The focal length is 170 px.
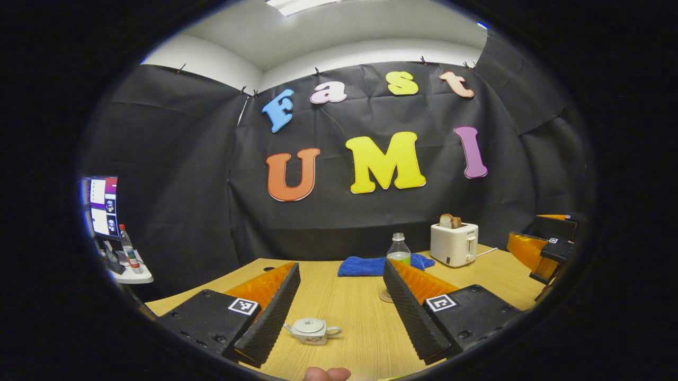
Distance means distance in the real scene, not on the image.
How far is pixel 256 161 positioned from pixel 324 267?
2.390ft

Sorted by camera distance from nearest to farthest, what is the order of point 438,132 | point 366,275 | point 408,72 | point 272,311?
1. point 272,311
2. point 366,275
3. point 438,132
4. point 408,72

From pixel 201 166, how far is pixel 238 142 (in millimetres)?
311

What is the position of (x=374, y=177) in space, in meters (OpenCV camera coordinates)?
(0.157, -0.077, 0.716)

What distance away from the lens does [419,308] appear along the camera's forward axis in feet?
0.210

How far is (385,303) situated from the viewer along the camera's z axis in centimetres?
32.3

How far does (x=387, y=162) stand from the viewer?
0.701 m

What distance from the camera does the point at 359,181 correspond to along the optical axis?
2.389 ft

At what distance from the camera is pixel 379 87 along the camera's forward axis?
76.4cm

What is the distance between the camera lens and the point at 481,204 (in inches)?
22.42

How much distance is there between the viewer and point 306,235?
2.450 ft

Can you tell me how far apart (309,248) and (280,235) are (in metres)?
0.163

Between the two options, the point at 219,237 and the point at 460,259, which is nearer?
the point at 460,259

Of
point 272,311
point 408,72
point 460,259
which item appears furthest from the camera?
point 408,72

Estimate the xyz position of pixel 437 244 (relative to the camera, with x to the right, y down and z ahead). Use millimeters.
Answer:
(368, 219, 522)

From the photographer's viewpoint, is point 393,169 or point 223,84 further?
point 223,84

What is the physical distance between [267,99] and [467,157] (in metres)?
1.274

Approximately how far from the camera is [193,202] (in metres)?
0.647

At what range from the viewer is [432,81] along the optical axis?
0.663m

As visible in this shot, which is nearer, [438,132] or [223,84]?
[438,132]

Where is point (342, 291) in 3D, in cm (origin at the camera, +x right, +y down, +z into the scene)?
(1.2, 33.2, 42.0)

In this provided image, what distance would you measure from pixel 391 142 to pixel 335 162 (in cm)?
28.3

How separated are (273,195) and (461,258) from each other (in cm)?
87.0
